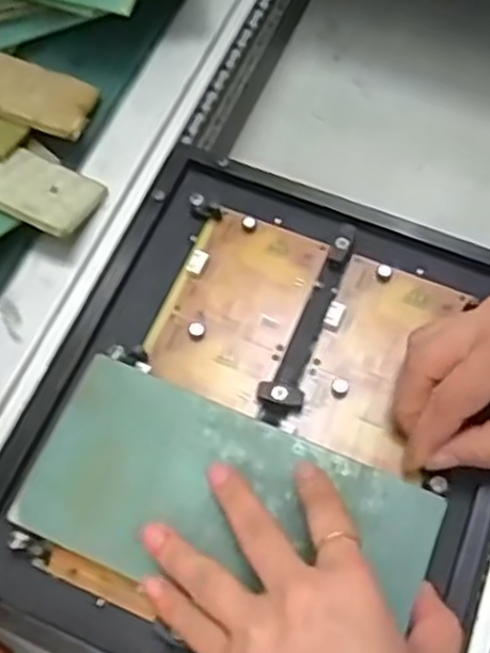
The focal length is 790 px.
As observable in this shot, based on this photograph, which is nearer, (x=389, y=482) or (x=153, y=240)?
(x=389, y=482)

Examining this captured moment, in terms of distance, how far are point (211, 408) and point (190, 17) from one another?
0.865ft

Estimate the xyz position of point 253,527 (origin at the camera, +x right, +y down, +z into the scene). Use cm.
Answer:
(0.4, 8.5, 35.1)

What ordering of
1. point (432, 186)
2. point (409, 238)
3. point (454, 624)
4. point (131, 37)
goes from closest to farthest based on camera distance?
point (454, 624) → point (409, 238) → point (131, 37) → point (432, 186)

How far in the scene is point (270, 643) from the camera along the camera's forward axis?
0.991 ft

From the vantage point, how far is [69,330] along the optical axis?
1.417ft

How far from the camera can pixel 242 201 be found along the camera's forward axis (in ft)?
1.510

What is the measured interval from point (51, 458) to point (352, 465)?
146 millimetres

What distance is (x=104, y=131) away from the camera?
48.3cm

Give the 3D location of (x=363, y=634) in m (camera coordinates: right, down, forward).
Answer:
(0.043, 0.111, 0.301)

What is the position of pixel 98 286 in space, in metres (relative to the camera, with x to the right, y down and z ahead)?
(-0.080, -0.023, 0.440)

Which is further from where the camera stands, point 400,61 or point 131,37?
point 400,61

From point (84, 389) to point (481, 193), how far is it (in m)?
0.328

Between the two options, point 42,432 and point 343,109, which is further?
point 343,109

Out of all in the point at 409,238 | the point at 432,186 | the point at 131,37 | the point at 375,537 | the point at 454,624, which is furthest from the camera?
the point at 432,186

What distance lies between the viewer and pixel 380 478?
0.390 meters

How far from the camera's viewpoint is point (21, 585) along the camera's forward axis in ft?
1.265

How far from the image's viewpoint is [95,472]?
39.1cm

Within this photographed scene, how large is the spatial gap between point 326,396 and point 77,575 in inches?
5.80

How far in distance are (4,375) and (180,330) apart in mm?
94

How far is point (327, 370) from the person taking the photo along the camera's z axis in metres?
0.421

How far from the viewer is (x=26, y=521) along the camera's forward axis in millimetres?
389

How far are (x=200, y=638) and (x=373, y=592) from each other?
7.7cm
